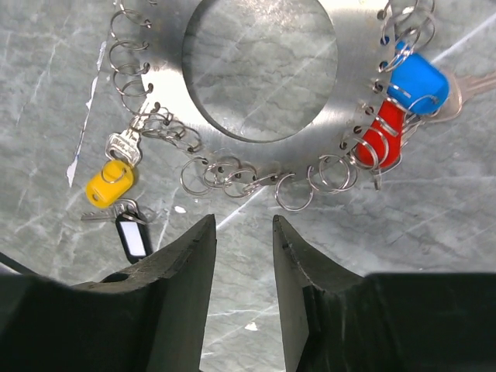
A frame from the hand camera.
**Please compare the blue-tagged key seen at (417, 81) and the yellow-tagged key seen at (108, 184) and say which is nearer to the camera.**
The blue-tagged key, it seems.

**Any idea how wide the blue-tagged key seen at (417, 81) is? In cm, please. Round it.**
Just about 3 cm.

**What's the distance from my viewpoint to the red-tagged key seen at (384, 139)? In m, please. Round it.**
I'd estimate 0.16 m.

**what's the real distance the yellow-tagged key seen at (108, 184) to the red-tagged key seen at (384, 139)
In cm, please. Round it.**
My estimate is 18 cm.

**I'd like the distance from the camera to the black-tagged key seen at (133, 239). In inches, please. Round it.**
Its depth is about 9 in.

